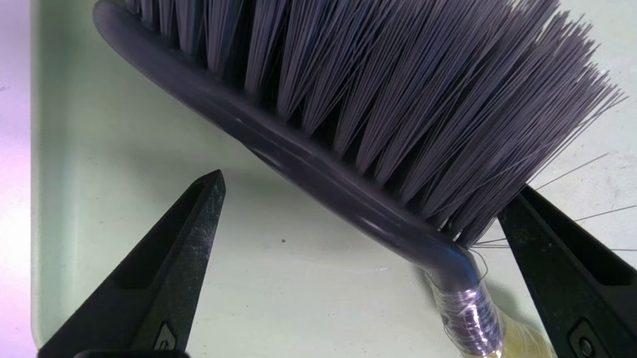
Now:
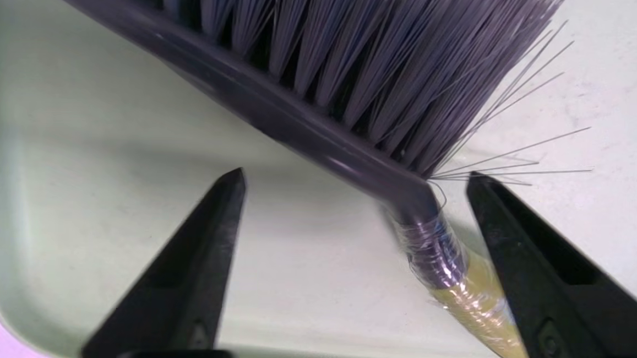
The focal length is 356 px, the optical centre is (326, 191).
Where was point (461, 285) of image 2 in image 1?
[496, 353]
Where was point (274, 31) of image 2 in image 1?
[339, 110]
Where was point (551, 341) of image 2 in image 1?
on the gripper
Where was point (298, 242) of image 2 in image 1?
[333, 293]
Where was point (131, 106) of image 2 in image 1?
[186, 157]
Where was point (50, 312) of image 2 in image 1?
hidden
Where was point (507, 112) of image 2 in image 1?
[549, 180]
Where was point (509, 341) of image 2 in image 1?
out of view
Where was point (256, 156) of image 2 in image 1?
[300, 210]
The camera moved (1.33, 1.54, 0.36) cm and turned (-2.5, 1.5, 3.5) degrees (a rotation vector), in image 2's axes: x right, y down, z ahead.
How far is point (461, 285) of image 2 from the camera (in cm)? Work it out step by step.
In image 1: (496, 353)
Lens distortion: small
Corrected for the turn = (496, 353) rotated by (2.5, -1.5, -3.5) degrees = (491, 323)
Shift in y = 323 - 285 = 38 px
Pixels from centre = 323 - 191 = 132 px
Depth = (focal length · move down - pixels from centre · move ahead) / shift = (356 · 1.54 - 132 · 0.36) / 38 = (548.24 - 47.52) / 38 = 500.72 / 38 = 13.2 cm
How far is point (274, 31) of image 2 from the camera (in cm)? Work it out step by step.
In image 1: (339, 110)
Lens distortion: small
Corrected for the turn = (339, 110) rotated by (2.5, -1.5, -3.5) degrees = (324, 93)
Shift in y = 93 - 31 = 62 px
Pixels from centre = 93 - 191 = -98 px
Depth = (focal length · move down - pixels from centre · move ahead) / shift = (356 · 1.54 - (-98) · 0.36) / 62 = (548.24 - (-35.28)) / 62 = 583.52 / 62 = 9.4 cm
